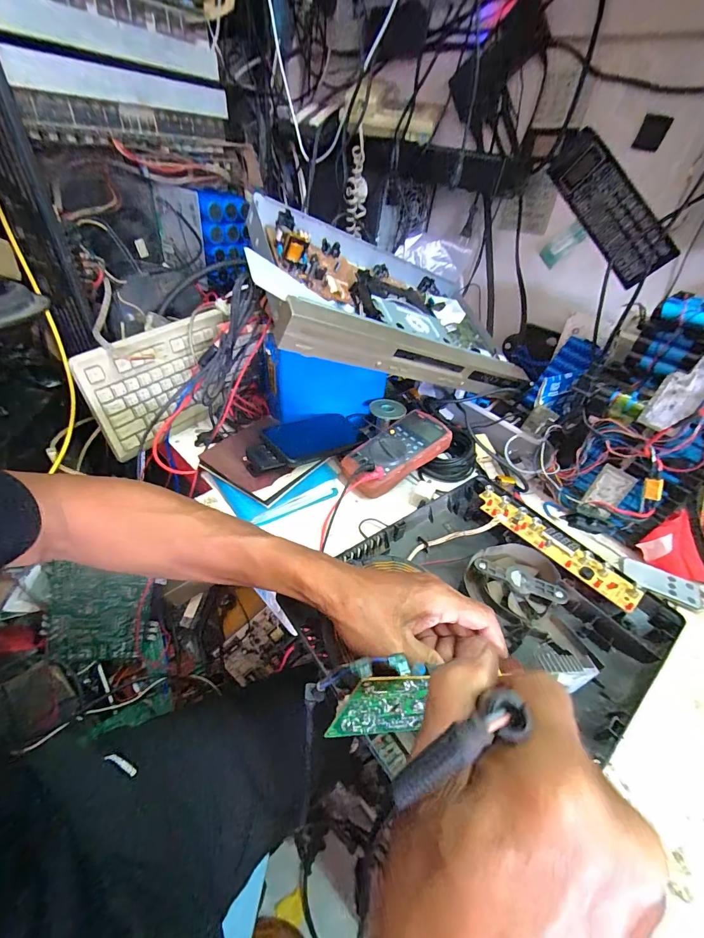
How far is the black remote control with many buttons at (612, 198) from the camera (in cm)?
56.3
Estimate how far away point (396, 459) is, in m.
0.54
